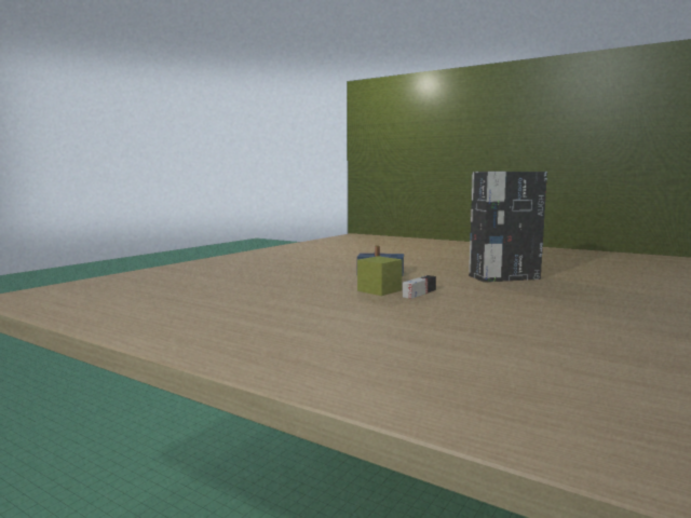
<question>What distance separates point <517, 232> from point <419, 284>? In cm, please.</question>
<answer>~23 centimeters</answer>
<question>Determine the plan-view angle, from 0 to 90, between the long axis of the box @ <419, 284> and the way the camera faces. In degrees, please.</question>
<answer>~39 degrees</answer>
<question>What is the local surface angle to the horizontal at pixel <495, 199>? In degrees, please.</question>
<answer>~90 degrees</answer>
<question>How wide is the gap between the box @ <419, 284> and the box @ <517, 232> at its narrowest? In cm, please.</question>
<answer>~11 centimeters</answer>
